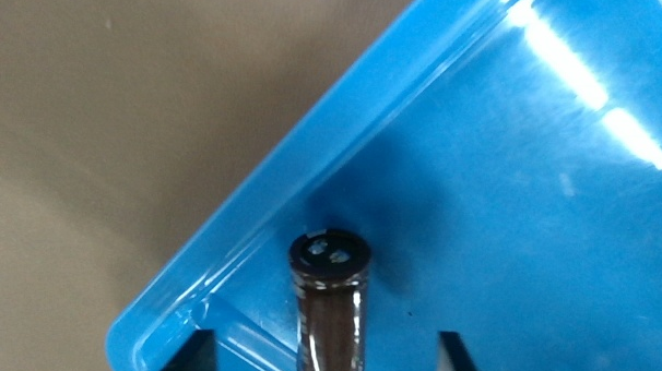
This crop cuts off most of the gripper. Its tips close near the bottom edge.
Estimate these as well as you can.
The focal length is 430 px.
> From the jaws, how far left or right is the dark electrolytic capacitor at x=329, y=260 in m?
right: 0.002 metres
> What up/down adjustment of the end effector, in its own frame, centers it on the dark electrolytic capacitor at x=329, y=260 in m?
up: 0.042 metres
